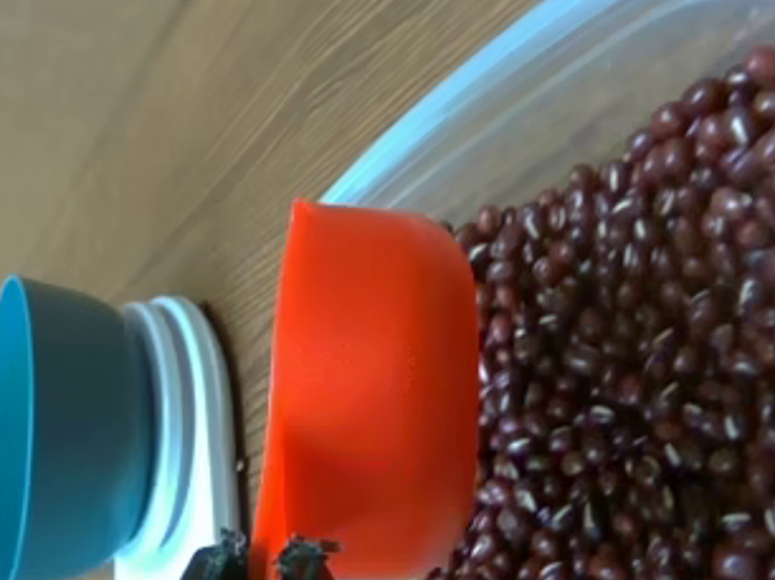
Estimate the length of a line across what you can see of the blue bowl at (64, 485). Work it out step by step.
True span ≈ 14.2 cm
Opposite edges: (65, 290), (65, 578)
Span in the image = 578 - 290 = 288 px
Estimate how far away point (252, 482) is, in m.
0.40
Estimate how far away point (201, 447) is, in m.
0.40
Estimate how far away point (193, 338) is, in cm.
42.6
